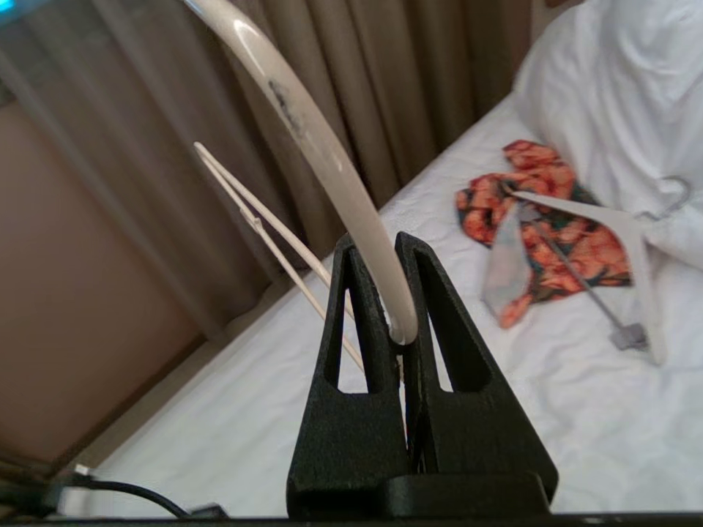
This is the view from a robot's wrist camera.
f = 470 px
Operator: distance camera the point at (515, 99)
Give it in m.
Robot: 1.232 m.
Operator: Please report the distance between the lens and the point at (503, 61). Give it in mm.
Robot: 1924 mm.
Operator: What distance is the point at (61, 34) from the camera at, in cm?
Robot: 124.8 cm.
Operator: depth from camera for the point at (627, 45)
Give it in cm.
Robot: 80.1 cm.
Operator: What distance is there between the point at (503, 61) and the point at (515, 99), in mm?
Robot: 821 mm.
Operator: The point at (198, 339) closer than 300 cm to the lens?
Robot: Yes.
